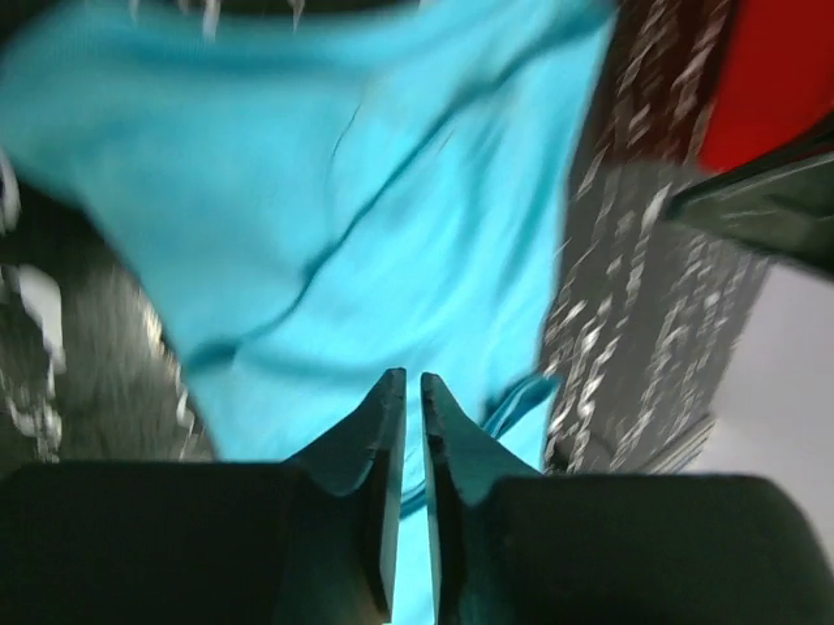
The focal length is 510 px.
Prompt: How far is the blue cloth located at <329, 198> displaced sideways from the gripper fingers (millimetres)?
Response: left 32

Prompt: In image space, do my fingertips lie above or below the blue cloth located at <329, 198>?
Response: below

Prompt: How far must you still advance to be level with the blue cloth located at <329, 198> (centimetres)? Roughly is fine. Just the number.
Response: 7

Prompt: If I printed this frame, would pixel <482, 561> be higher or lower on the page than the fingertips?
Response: lower

